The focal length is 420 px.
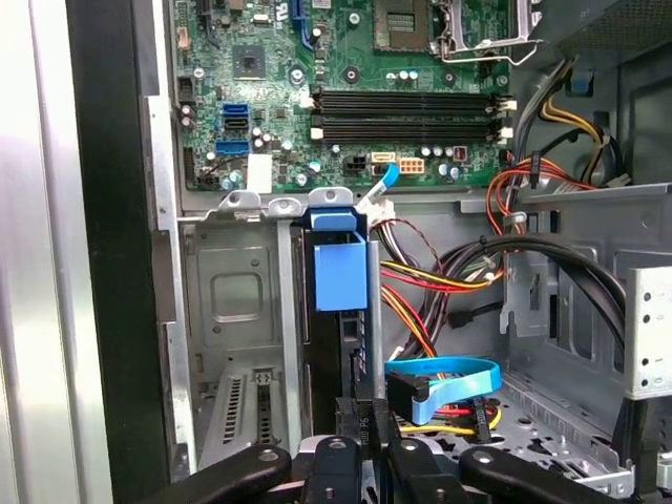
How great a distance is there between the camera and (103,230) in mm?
131

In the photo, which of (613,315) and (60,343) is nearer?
(613,315)

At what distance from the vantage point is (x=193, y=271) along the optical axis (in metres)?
0.301

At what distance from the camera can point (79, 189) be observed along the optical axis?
289mm

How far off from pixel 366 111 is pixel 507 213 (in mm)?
127

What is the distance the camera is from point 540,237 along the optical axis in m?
0.263

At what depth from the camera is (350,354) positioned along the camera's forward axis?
0.560 feet

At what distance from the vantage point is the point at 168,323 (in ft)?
0.466

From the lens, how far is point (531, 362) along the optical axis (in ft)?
1.028

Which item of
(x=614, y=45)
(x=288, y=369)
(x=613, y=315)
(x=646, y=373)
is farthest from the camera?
(x=614, y=45)

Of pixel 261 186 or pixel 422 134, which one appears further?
pixel 422 134

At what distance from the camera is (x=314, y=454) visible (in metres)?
0.109

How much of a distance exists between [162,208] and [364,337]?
0.307 feet

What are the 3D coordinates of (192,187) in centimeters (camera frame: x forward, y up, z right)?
(28.6, 4.8, -9.9)

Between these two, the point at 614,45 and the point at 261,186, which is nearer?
the point at 261,186

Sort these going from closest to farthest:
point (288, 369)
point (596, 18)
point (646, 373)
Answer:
1. point (288, 369)
2. point (646, 373)
3. point (596, 18)

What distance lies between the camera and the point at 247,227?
0.998 feet

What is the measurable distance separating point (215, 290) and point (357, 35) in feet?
0.690

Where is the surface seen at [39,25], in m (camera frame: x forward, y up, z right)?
(0.277, 0.156, -0.199)

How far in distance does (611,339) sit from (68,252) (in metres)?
0.354

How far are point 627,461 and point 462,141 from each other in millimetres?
220

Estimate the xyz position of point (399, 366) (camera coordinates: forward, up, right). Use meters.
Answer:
(0.217, -0.057, 0.033)

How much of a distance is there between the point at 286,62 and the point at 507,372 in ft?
0.957
